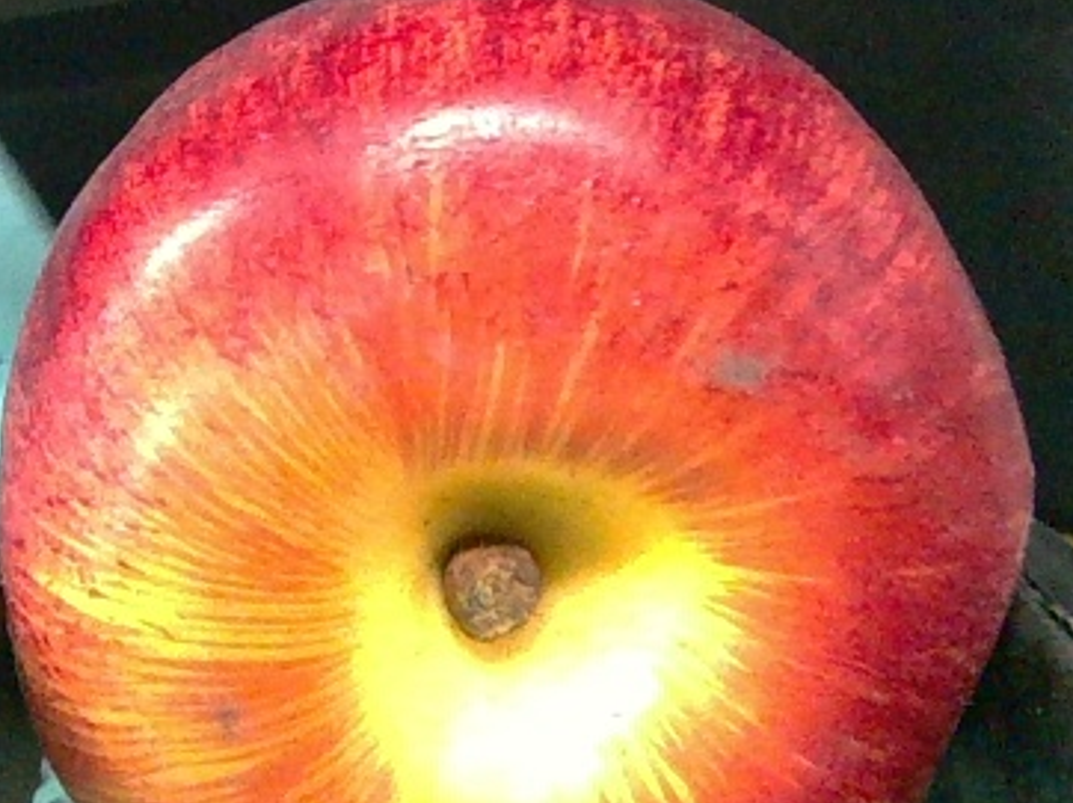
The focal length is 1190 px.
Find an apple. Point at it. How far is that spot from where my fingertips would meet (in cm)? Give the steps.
Where the fingertips would meet: at (483, 492), depth ~ 10.0 cm
Apple: at (520, 457), depth ~ 6.8 cm
Ahead = object depth - fingertip depth = 6.8 - 10.0 = -3.2 cm
Right of the fingertips ~ 0.0 cm
Down from the fingertips ~ -0.9 cm
Total distance = sqrt(ahead**2 + right**2 + down**2) = sqrt((-3.2)**2 + 0.0**2 + (-0.9)**2) = 3.3 cm
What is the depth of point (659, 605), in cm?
7.1
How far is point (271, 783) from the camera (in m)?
0.070
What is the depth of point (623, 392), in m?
0.066
